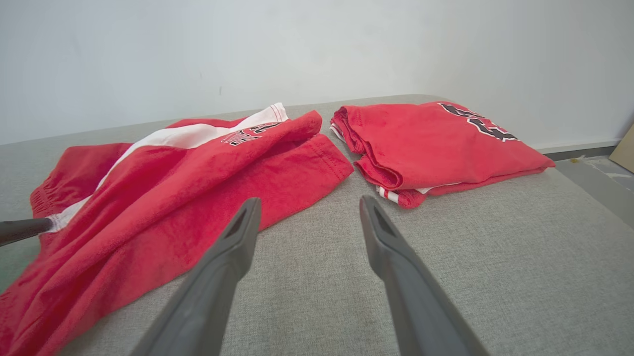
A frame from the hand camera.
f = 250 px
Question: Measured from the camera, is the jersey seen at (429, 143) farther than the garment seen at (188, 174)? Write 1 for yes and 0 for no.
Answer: 1

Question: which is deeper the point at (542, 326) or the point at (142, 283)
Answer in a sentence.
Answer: The point at (142, 283) is further away.

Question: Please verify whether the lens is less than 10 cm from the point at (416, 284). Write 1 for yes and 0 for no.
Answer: 1

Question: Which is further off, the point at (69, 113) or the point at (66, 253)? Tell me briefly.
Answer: Looks like the point at (69, 113).

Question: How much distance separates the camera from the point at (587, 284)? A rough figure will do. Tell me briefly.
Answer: Estimated at 17 cm.

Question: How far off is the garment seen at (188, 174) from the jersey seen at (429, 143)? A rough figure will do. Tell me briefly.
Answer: approx 23 cm

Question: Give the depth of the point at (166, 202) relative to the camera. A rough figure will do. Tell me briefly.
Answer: About 19 cm.

